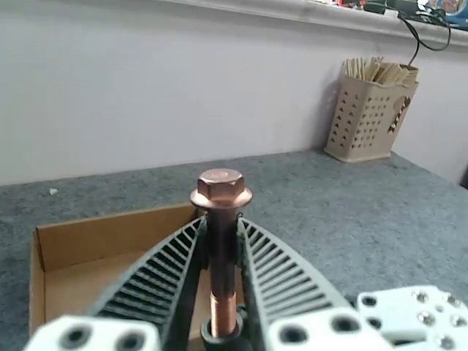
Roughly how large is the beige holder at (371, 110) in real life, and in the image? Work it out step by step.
True span ≈ 15.4 cm
Opposite edges: (358, 161), (379, 84)
Span in the image = √((379 − 358)² + (161 − 84)²) = 80 px
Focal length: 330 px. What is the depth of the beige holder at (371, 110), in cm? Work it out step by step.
Distance = focal length × true span ÷ span in the image = 330 × 15.4 ÷ 80 = 63.5 cm
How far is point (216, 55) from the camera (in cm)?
49.1
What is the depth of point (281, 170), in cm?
58.6
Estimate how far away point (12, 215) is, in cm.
38.4
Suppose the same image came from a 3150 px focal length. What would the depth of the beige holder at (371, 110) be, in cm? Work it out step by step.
Distance = focal length × true span ÷ span in the image = 3150 × 15.4 ÷ 80 = 606.4 cm
